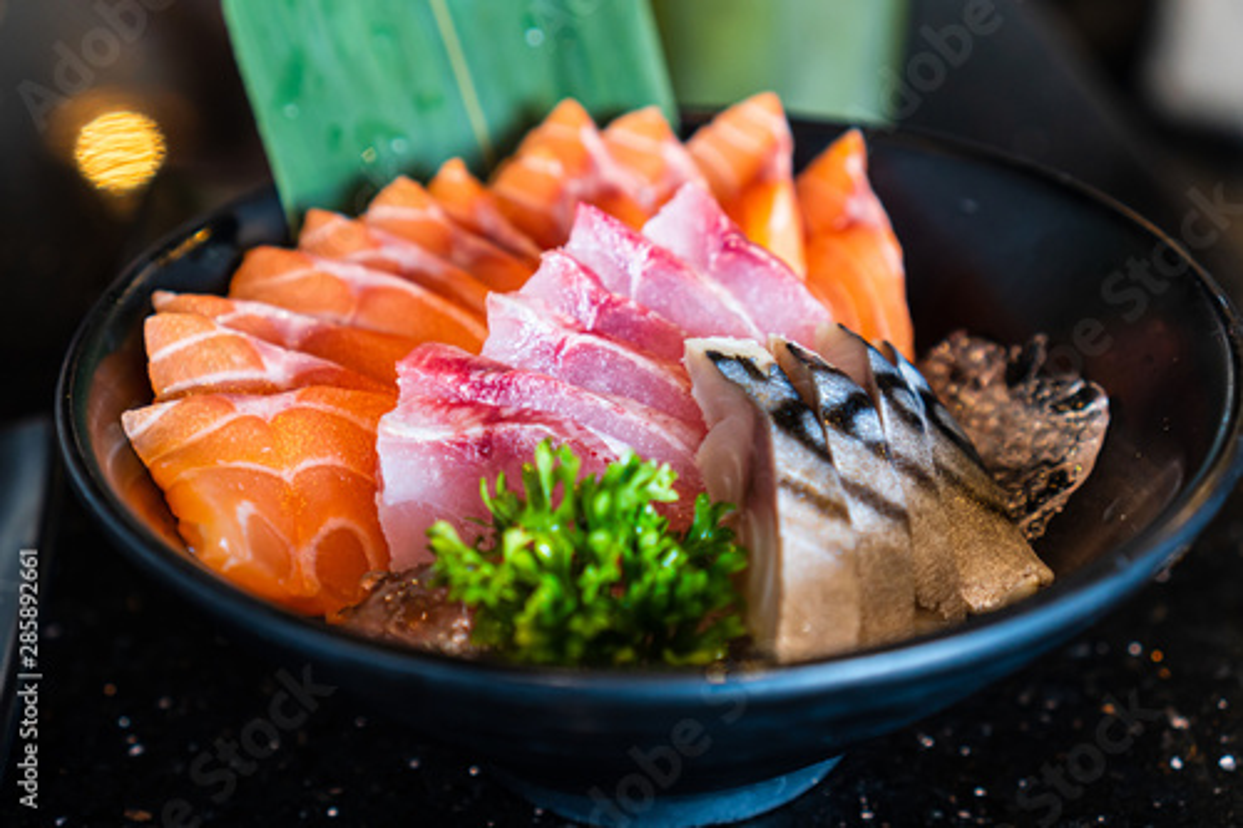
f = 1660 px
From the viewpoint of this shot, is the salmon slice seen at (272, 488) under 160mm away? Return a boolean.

False

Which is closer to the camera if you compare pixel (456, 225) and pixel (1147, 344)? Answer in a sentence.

Pixel (1147, 344) is nearer the lens.

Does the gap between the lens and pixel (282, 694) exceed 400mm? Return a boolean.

False

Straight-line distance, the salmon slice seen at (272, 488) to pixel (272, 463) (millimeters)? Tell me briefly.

Around 4mm, point to point.

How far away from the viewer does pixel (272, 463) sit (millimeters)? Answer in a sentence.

I'd estimate 257mm.

